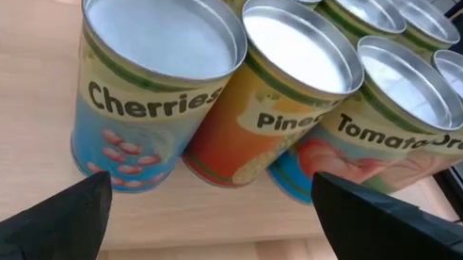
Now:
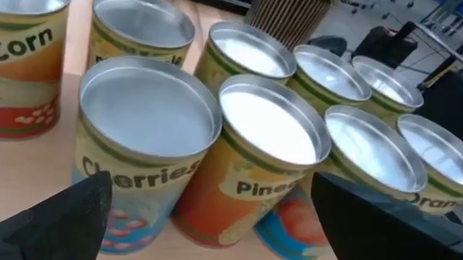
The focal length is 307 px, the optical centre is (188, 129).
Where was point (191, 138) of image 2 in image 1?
[212, 61]
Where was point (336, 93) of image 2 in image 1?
[368, 24]
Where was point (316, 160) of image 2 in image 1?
[347, 91]
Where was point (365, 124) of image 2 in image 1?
[398, 59]
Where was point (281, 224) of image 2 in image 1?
[298, 165]
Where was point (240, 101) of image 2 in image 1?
[262, 25]
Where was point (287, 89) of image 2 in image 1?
[316, 15]
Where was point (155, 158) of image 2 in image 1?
[174, 81]
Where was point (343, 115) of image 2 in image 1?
[374, 48]
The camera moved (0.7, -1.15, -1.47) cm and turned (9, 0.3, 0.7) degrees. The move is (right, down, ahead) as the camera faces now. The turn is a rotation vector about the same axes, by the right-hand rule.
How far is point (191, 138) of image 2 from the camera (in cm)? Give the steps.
Match in image 1: (212, 61)
Lens distortion: small
Without the rotation = (212, 61) rotated by (-9, -0.3, -0.7) degrees = (209, 110)
Parallax in y = 110 - 138 = -28 px
Pixels from centre = 110 - 129 = -19 px
Depth = (focal length * move down - pixels from centre * move ahead) / parallax = (307 * (-1.15) - (-19) * (-1.47)) / (-28) = (-353.05 - 27.93) / (-28) = -380.98 / (-28) = 13.6 cm
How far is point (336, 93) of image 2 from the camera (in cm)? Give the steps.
Match in image 1: (368, 24)
Lens distortion: small
Without the rotation = (368, 24) rotated by (-9, -0.3, -0.7) degrees = (358, 74)
Parallax in x = 358 - 336 = 22 px
Pixels from centre = 358 - 188 = 170 px
Depth = (focal length * move right - pixels from centre * move ahead) / parallax = (307 * 0.7 - 170 * (-1.47)) / 22 = (214.9 - (-249.9)) / 22 = 464.8 / 22 = 21.1 cm
